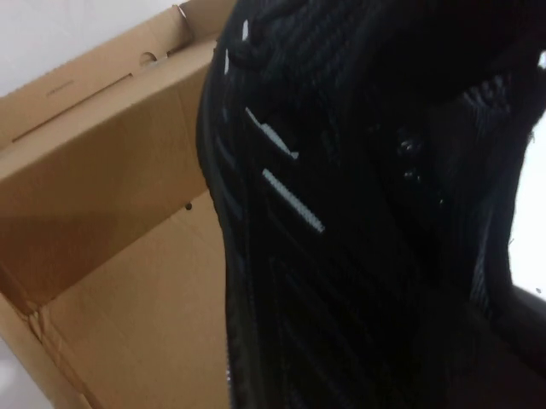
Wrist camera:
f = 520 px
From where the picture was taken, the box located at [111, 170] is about sixteen inches away.
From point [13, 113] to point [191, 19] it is nine inches.
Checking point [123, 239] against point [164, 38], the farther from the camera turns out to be point [164, 38].
